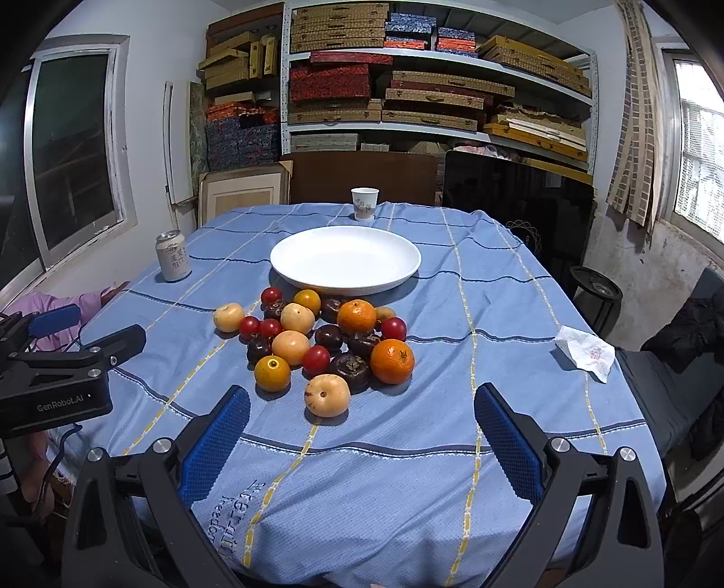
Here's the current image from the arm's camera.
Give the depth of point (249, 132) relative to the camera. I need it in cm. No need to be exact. roughly 140 centimetres
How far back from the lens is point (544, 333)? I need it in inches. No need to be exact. roughly 13 inches
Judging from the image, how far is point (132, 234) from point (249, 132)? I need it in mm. roughly 945 millimetres
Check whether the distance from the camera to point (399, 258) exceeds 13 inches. yep
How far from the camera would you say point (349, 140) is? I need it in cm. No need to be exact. roughly 138 centimetres
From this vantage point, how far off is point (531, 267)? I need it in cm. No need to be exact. roughly 49 centimetres
